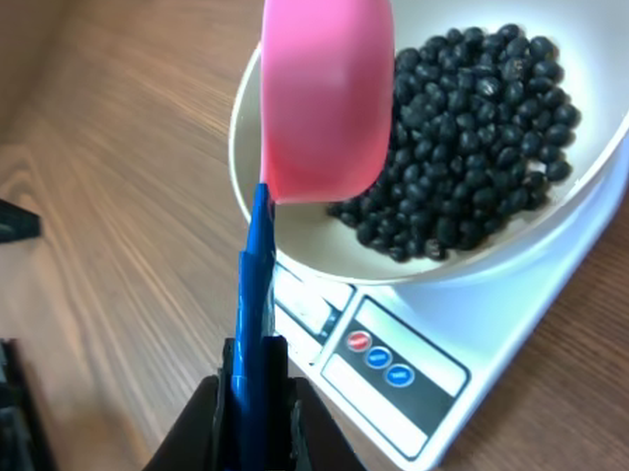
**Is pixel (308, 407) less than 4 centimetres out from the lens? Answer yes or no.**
no

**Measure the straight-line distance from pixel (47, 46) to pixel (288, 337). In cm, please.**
73.4 centimetres

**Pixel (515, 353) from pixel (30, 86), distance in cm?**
82.5 centimetres

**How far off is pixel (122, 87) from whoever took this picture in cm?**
52.4 centimetres

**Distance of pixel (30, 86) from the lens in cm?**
72.3 centimetres

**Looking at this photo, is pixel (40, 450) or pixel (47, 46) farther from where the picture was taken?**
pixel (47, 46)

